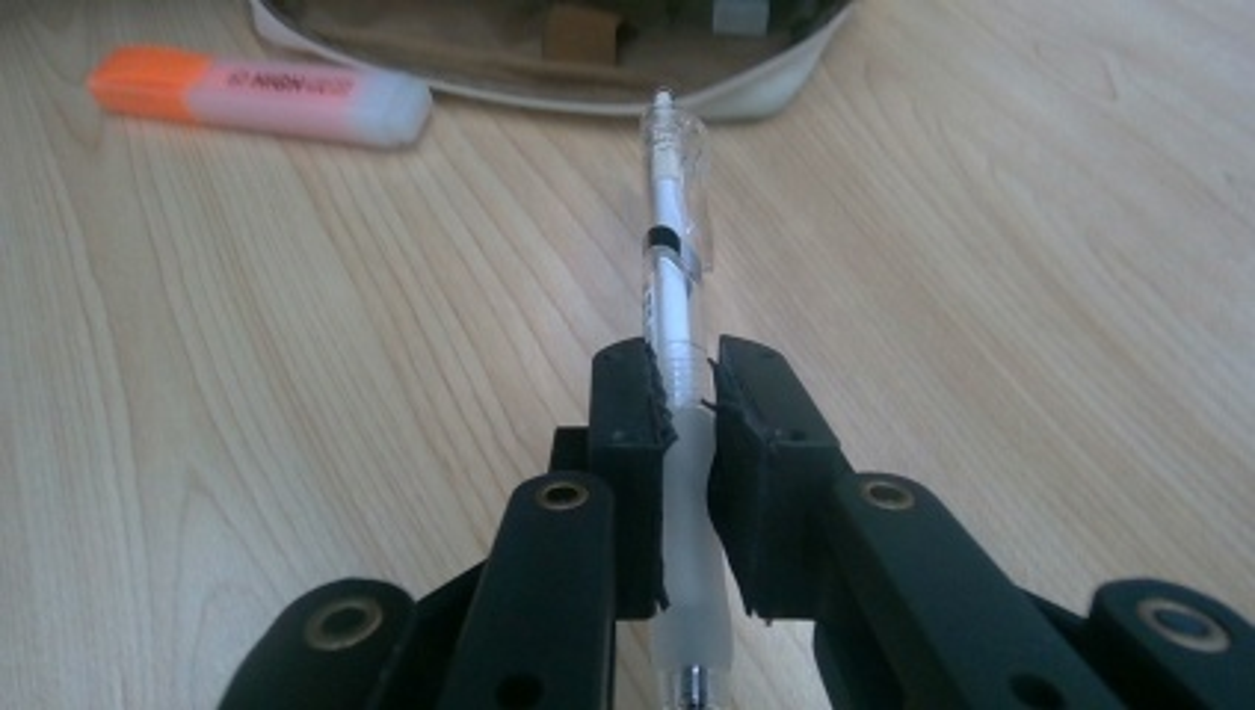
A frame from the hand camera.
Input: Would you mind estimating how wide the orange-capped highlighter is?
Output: 22 millimetres
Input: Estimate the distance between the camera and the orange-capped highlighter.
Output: 201 millimetres
